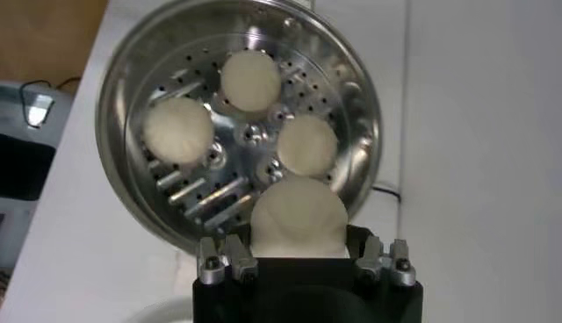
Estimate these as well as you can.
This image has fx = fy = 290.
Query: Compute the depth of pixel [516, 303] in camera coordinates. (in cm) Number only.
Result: 31.7
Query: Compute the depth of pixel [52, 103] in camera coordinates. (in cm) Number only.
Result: 94.1
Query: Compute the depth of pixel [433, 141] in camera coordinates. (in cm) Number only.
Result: 50.6
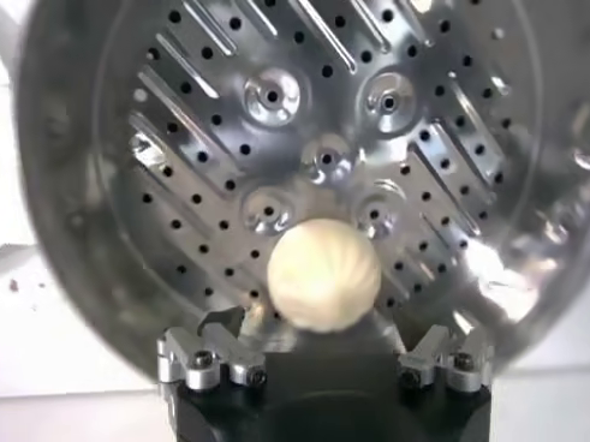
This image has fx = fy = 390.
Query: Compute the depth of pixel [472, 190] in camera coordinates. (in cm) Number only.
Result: 26.7
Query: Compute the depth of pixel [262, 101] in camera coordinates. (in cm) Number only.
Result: 23.6
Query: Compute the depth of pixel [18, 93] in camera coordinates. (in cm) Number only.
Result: 16.0
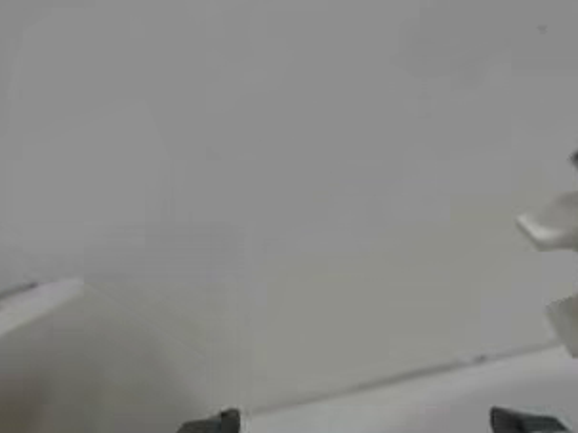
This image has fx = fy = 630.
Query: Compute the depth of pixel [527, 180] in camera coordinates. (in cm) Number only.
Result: 63.6
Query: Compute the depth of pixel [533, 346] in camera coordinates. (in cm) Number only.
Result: 65.5
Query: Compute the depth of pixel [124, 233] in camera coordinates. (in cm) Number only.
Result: 71.9
